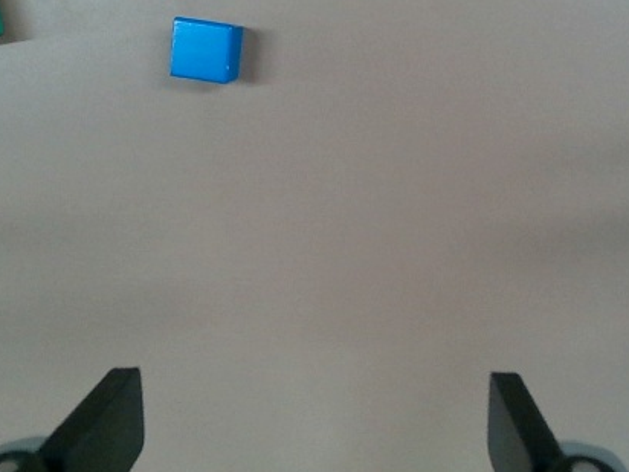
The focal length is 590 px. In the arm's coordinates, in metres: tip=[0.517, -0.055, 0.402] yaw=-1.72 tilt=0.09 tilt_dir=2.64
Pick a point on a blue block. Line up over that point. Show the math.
Blue block: at (206, 54)
Where the gripper would land: (358, 150)
Error right in the picture ≈ -0.126 m
Error up in the picture ≈ 0.091 m
Picture right, in the arm's axes = (cos(yaw), sin(yaw)) = (cos(-1.72), sin(-1.72)) = (-0.149, -0.989)
Picture up, in the arm's axes = (-sin(yaw), cos(yaw)) = (0.989, -0.149)
Move = error right × picture right + error up × picture up = -0.126 × (-0.149, -0.989) + 0.091 × (0.989, -0.149) = (0.109, 0.111) m
Goal = tip + move = (0.517, -0.055) + (0.109, 0.111) = (0.626, 0.056) m
Length of the move = √(0.109² + 0.111²) = 0.156 m
Lined up already (within 0.02 m)? 0.156 ≥ 0.02, so no
